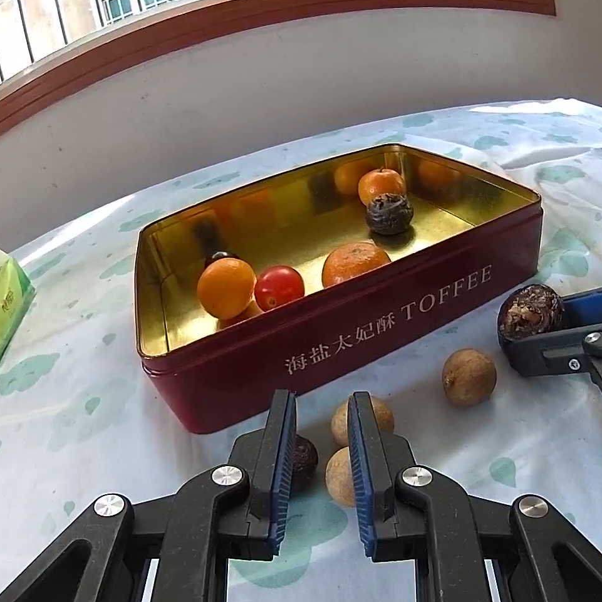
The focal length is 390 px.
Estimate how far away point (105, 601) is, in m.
0.04
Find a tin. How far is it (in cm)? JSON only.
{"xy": [380, 329], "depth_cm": 18.1}
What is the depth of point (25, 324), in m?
0.30
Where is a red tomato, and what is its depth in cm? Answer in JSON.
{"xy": [278, 285], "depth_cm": 22.0}
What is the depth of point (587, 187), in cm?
30.2
